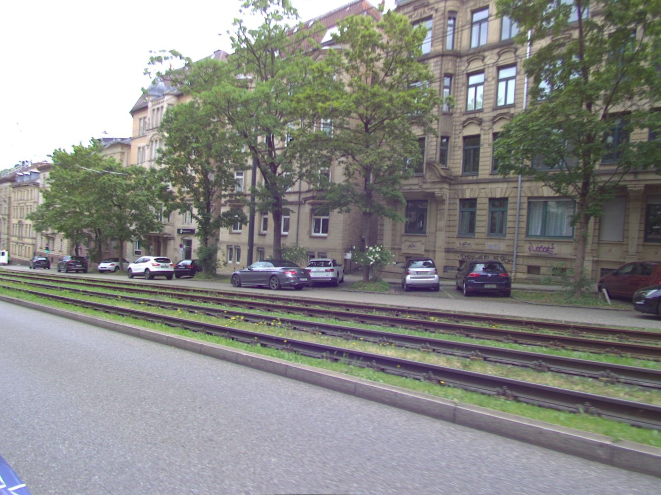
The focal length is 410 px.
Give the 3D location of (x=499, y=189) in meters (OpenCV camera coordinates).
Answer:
(8.79, -2.96, 21.96)

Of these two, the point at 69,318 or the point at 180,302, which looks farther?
the point at 180,302

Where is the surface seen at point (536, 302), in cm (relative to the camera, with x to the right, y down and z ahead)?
(712, 187, 1468)

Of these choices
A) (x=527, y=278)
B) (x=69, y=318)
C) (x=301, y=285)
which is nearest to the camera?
(x=69, y=318)

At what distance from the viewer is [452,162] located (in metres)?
23.6

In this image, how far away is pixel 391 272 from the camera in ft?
83.7

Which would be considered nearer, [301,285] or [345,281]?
[301,285]

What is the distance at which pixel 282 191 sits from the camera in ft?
73.9

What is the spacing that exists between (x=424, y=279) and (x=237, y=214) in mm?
15866

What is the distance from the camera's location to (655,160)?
44.8ft

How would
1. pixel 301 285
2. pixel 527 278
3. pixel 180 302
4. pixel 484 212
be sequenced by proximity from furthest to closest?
pixel 484 212, pixel 527 278, pixel 301 285, pixel 180 302

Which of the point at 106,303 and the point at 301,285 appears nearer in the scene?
the point at 106,303

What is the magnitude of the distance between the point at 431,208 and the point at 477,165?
181 inches

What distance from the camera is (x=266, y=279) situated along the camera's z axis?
1904cm

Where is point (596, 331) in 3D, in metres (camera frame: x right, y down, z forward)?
(4.75, 1.46, 7.64)

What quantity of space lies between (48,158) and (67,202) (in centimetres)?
551

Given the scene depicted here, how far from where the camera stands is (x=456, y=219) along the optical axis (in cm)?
2343

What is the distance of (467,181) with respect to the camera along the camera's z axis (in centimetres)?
2302

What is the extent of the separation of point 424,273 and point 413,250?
5917 mm

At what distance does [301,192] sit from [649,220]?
20.2 meters

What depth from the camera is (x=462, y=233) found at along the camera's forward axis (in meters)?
23.4

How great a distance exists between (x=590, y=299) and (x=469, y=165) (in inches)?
490

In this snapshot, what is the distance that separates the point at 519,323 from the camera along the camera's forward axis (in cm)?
844
